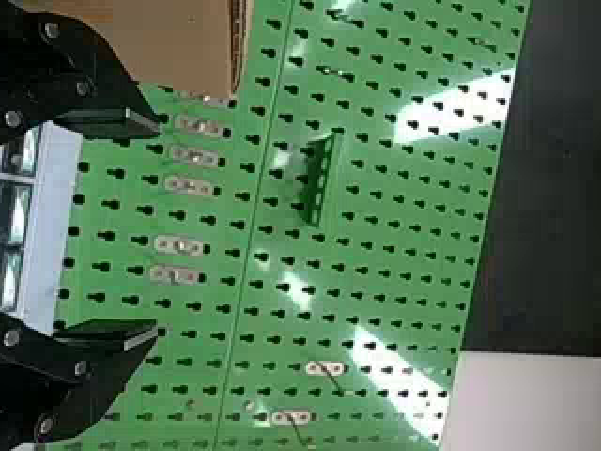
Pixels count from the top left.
- Depth check: is the point at (496,382) in front of the point at (286,181) from the camera's point of view?
A) No
B) Yes
- A
- Tell me the distance between the camera and the point at (277,311).
A) 74.3 centimetres
B) 37.7 centimetres
- A
- From the camera's viewpoint, is the point at (438,226) closer in than the point at (600,290)?
A) Yes
B) No
- A
- what is distance between the point at (393,79) and the point at (286,181)
A) 13.3 centimetres
B) 6.3 centimetres
C) 28.3 centimetres
- C
- Can you tell how far the point at (393,79) is from the camera?
A) 75.4 centimetres
B) 37.8 centimetres
- A
